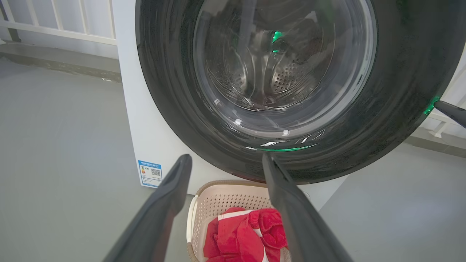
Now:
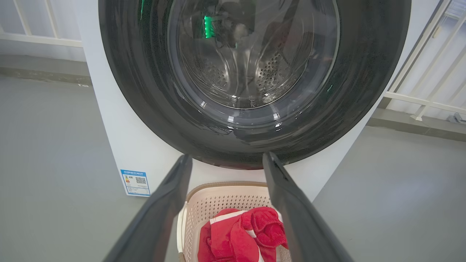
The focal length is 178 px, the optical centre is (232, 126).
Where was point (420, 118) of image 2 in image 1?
[439, 135]
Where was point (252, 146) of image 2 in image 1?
[264, 148]
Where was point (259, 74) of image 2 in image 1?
[276, 79]
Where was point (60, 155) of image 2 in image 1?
[83, 144]
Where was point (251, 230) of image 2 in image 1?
[257, 229]
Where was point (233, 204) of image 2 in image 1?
[241, 203]
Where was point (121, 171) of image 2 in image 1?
[139, 161]
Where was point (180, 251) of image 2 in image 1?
[188, 241]
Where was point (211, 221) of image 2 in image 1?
[219, 217]
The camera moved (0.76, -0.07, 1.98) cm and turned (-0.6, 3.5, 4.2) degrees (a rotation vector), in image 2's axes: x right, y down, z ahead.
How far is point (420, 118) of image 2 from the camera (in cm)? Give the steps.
In image 1: (439, 135)
Lens distortion: too large to triangulate
Depth ≈ 110.8 cm
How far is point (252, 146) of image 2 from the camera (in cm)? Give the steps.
In image 1: (264, 148)
Lens distortion: small
Corrected for the turn = (264, 148) rotated by (0.6, -3.5, -4.2) degrees = (254, 144)
Disparity in x = 254 - 252 = 2 px, too small to triangulate
Depth ≈ 37.1 cm
